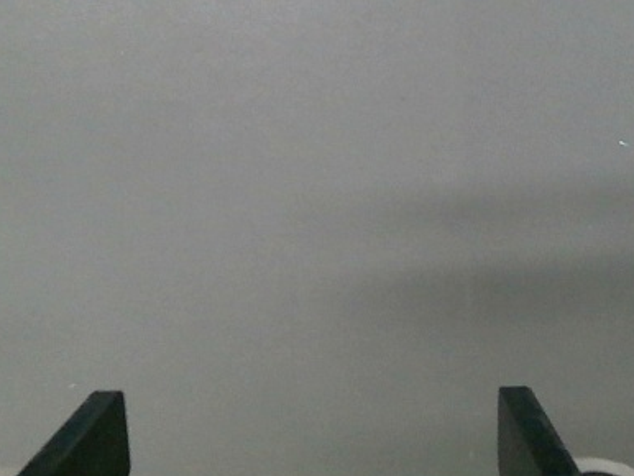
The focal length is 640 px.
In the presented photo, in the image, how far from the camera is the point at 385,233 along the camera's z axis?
0.565 m

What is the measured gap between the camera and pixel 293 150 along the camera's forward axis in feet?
1.800

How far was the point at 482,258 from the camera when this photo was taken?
56.6 cm

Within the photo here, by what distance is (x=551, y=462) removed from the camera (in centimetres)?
11.7

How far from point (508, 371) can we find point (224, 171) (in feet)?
1.050

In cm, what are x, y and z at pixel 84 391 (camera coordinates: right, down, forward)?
(-22.1, 14.5, 63.2)

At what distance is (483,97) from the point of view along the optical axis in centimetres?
52.4

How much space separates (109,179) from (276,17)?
205 millimetres

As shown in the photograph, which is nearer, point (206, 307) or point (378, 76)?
point (378, 76)

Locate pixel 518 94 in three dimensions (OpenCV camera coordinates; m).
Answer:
(0.170, -0.121, 0.521)

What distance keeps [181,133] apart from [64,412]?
0.300 metres

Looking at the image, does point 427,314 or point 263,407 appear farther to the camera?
point 263,407

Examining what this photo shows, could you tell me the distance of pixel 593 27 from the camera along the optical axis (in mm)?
501

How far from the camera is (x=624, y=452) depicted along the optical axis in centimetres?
61.2

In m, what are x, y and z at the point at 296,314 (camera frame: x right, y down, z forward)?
(-0.018, 0.069, 0.593)

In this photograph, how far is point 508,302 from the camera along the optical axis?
0.576 metres

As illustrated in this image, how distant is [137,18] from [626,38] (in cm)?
40.8

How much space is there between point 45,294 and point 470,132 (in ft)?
1.354

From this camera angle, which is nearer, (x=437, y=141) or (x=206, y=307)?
(x=437, y=141)

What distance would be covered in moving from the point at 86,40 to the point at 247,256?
230 mm

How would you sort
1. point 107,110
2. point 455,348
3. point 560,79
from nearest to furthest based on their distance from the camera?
point 560,79 → point 107,110 → point 455,348

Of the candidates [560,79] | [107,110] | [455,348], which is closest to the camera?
[560,79]

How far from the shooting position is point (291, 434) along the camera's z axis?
24.82 inches
